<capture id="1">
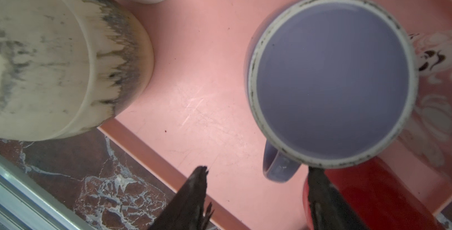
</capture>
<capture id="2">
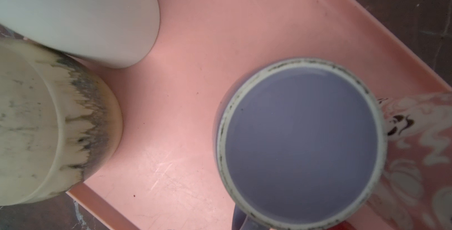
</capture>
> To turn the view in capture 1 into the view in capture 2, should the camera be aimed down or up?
Up
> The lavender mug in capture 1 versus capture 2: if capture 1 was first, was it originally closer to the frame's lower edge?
No
